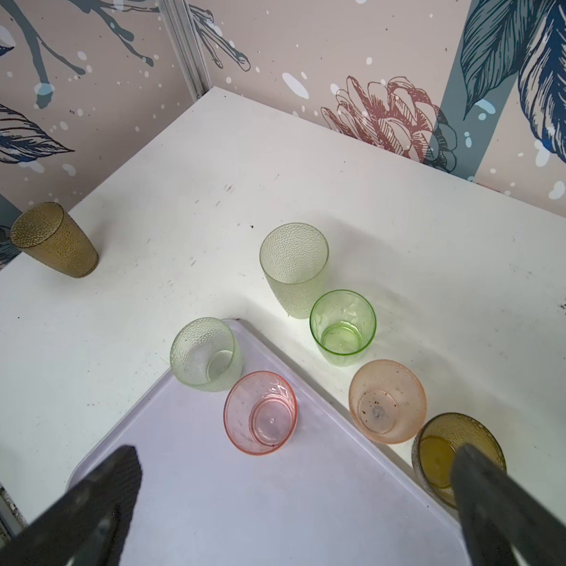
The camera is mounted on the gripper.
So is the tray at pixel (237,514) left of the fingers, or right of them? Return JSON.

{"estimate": "left"}

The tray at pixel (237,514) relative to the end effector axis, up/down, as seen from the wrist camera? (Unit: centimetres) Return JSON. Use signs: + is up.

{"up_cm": -27.9}

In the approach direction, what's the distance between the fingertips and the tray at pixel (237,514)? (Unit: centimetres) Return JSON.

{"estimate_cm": 13.7}

